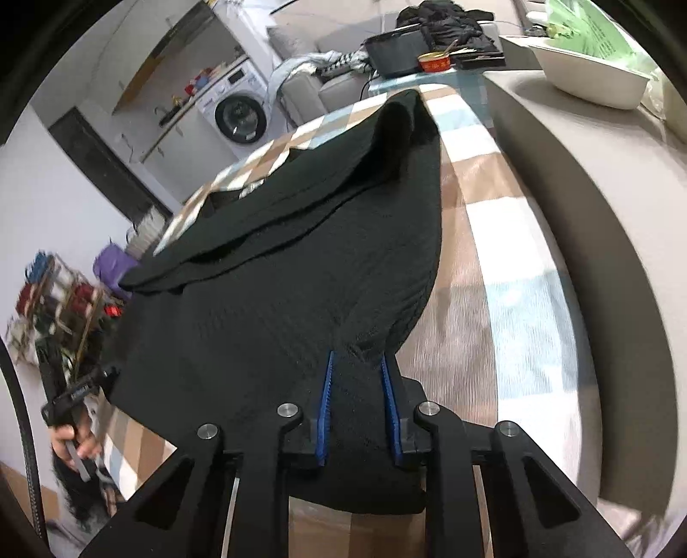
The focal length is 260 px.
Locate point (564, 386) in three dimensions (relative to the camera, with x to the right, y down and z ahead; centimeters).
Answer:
(9.8, 4.2, 8.8)

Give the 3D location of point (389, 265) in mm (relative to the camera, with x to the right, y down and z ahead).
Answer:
(23, -18, 160)

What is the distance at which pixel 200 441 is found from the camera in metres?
0.062

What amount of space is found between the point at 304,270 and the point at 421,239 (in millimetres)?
86

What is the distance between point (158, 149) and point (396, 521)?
3.437m

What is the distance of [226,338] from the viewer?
18.8 centimetres

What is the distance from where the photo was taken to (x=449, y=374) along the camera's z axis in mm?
119

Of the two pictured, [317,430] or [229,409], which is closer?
[317,430]

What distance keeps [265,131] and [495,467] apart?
7.882 ft

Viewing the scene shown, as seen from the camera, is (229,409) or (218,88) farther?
(218,88)

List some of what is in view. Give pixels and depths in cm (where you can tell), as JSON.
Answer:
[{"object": "white basin", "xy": [592, 81]}, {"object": "sweater", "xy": [279, 279], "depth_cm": 19.9}, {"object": "grey counter", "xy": [579, 180]}]

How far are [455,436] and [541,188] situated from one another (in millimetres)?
182

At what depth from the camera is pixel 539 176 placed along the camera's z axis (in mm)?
146

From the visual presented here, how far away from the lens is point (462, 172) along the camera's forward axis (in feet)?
0.621

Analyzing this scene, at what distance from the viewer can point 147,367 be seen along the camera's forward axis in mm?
214

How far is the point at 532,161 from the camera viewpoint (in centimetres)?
15.2

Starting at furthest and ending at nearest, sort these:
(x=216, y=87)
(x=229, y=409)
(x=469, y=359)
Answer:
(x=216, y=87)
(x=229, y=409)
(x=469, y=359)

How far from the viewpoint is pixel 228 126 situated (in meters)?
1.778
